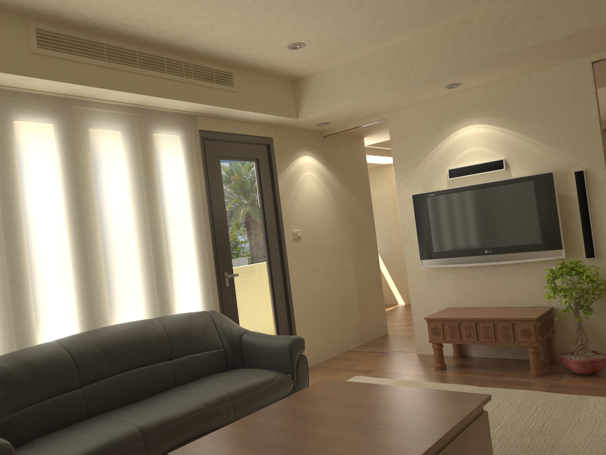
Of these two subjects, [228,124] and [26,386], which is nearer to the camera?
[26,386]

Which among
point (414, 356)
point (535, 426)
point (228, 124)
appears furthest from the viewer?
point (414, 356)

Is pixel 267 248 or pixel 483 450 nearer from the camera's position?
pixel 483 450

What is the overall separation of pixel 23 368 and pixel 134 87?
6.90ft

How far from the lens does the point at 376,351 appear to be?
19.5 ft

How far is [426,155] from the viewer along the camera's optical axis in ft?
17.7

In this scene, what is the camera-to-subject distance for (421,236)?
5361 millimetres

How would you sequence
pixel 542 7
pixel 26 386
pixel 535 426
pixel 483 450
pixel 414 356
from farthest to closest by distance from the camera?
1. pixel 414 356
2. pixel 542 7
3. pixel 535 426
4. pixel 26 386
5. pixel 483 450

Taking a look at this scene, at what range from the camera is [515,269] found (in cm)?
490

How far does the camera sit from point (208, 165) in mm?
4845

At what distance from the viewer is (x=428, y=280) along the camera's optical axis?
5.47 meters

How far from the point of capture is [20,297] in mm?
3430

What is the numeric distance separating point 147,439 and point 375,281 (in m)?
4.34

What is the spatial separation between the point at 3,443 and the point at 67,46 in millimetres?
2683

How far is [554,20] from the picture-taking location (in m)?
3.85

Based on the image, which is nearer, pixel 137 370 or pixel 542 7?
pixel 137 370

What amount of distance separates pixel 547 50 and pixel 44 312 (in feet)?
13.7

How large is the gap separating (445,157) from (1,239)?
394 centimetres

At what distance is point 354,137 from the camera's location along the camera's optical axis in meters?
6.78

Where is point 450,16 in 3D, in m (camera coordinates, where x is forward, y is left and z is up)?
(4.23, -1.18, 1.70)

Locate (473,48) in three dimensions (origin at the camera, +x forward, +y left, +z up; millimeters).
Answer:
(4241, -1380, 1446)

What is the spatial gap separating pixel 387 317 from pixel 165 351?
4971 mm

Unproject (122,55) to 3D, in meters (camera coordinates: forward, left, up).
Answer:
(4.05, 1.40, 1.32)
